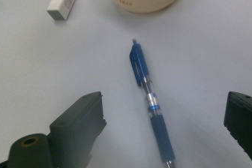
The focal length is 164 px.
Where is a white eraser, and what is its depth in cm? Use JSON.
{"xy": [61, 8], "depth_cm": 21.8}
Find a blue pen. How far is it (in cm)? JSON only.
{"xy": [152, 101], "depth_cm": 15.3}
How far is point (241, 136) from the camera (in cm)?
8.3
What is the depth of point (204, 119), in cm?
14.7
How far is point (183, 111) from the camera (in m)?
0.153
